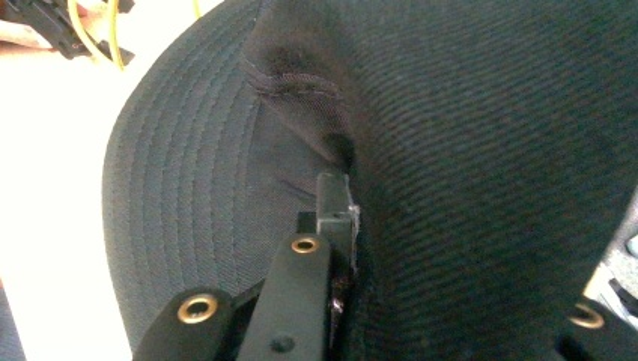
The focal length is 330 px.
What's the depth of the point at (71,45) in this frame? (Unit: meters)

~0.366 meters.

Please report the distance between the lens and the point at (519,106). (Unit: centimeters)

~5.5 centimeters.

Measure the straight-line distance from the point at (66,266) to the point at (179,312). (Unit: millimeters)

~362 millimeters.

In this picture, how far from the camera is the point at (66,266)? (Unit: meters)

~0.334 meters.

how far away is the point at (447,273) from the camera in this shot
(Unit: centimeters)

~5.4 centimeters.

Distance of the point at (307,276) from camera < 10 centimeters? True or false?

True.

